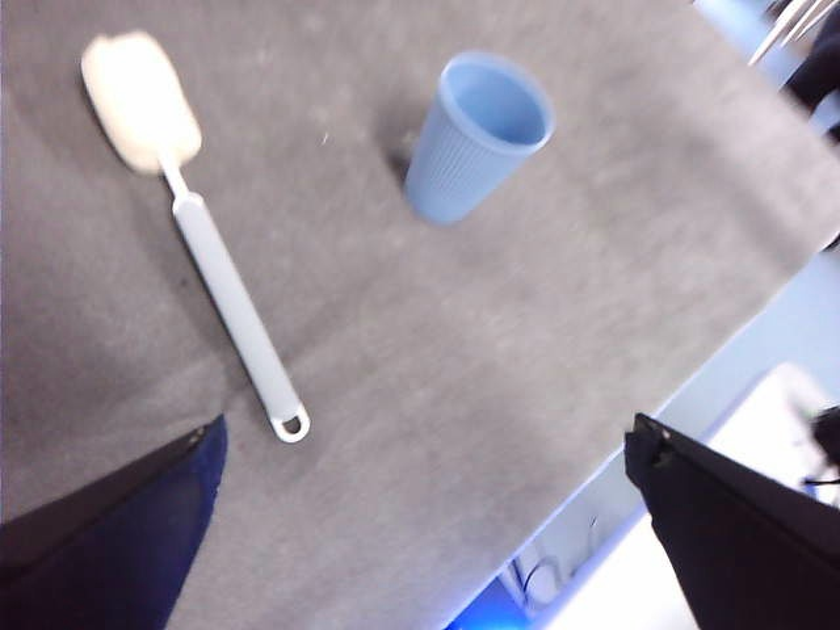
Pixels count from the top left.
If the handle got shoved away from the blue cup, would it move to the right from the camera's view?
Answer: no
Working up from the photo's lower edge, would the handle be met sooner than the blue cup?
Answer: yes
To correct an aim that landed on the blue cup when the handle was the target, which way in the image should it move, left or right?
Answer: left
